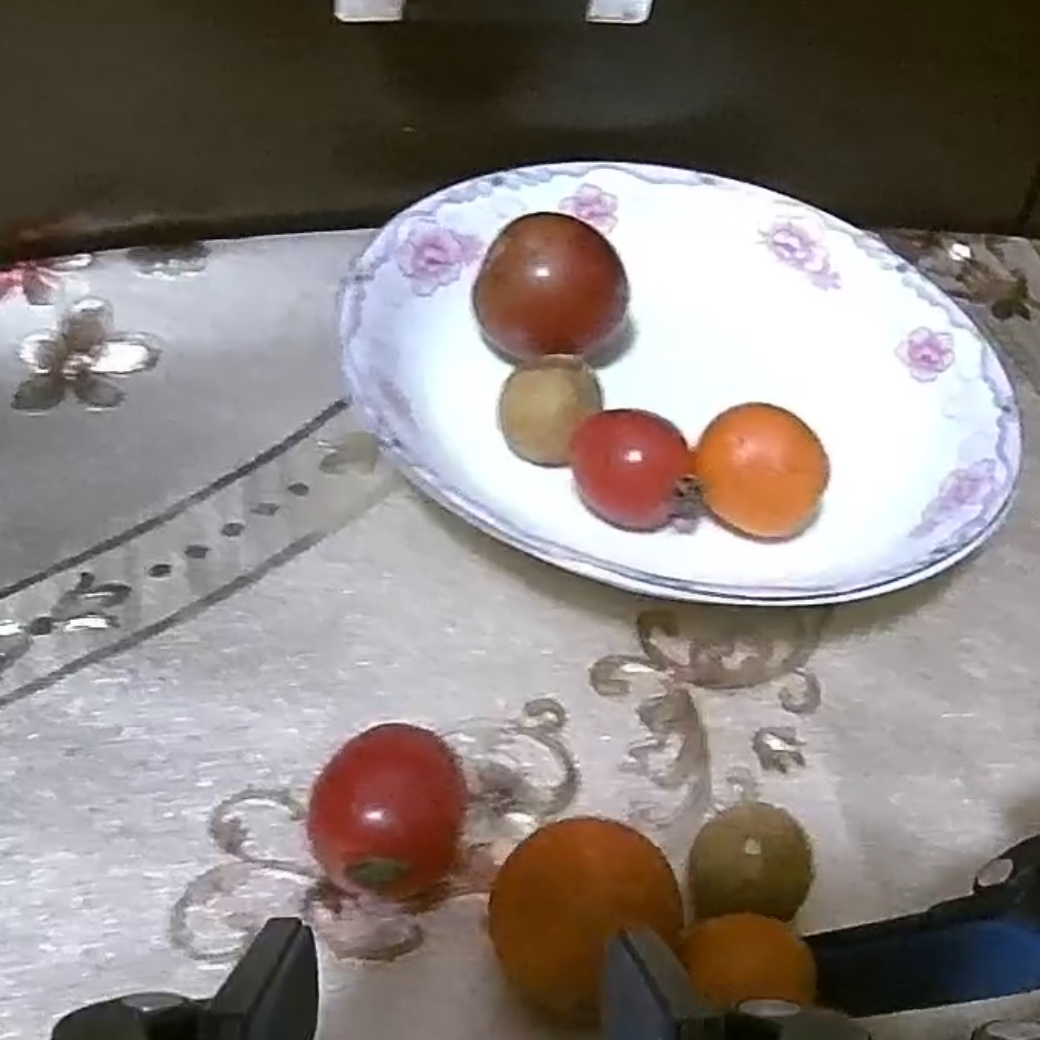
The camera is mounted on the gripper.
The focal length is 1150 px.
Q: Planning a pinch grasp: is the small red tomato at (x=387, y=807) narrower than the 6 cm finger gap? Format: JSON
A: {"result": true}
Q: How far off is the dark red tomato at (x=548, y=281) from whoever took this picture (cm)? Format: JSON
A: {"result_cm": 28.0}
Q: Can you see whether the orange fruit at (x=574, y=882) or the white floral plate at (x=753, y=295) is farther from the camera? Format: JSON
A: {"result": "white floral plate"}
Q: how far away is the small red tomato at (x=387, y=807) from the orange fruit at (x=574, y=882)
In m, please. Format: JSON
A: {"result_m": 0.036}
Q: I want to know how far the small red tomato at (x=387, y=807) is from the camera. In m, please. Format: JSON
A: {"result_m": 0.202}
